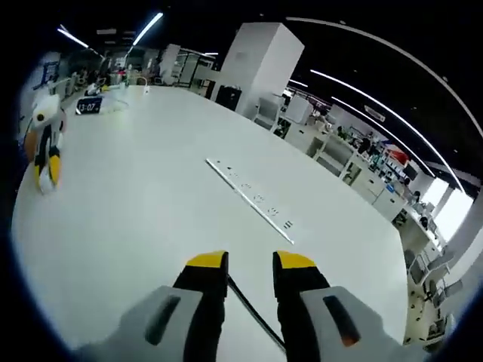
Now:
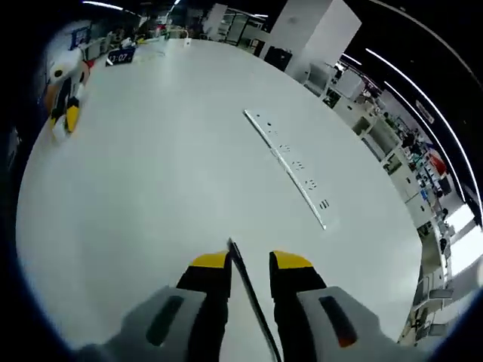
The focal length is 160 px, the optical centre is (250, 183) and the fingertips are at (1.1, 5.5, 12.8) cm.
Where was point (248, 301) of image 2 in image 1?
[244, 307]
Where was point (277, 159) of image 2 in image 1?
[240, 197]
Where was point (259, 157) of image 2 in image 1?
[225, 198]
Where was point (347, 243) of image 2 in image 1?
[317, 250]
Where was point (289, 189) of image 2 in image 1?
[253, 219]
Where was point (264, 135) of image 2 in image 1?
[226, 179]
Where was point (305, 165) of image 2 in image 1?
[265, 197]
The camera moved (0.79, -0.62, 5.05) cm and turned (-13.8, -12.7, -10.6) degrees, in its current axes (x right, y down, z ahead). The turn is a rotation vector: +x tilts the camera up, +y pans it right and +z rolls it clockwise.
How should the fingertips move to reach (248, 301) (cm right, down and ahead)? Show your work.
In image 1: (244, 307)
Lens distortion: too large to triangulate
Depth by eye ~ 13.4 cm
Right of the camera ~ -0.2 cm
Down from the camera ~ 12.4 cm
Offset = (right, down, depth) - fingertips = (-0.2, 12.4, 13.4) - (1.1, 5.5, 12.8) = (-1.3, 6.9, 0.6) cm
Would the fingertips close on that exact spot? no
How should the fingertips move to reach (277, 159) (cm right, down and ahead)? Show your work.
In image 1: (240, 197)
Lens distortion: small
Without the rotation = (240, 197) rotated by (13.8, 12.7, 10.6) degrees = (277, 159)
Shift in x = 277 - 277 = 0 px, too small to triangulate
Depth by eye ~ 27.9 cm
Right of the camera = (x - centre x) * depth / focal length = (277 - 250) * 27.9 / 160 = 4.7 cm
Down from the camera = (y - centre y) * depth / focal length = (159 - 183) * 27.9 / 160 = -4.2 cm
Offset = (right, down, depth) - fingertips = (4.7, -4.2, 27.9) - (1.1, 5.5, 12.8) = (3.6, -9.7, 15.1) cm
Would the fingertips close on that exact spot? no
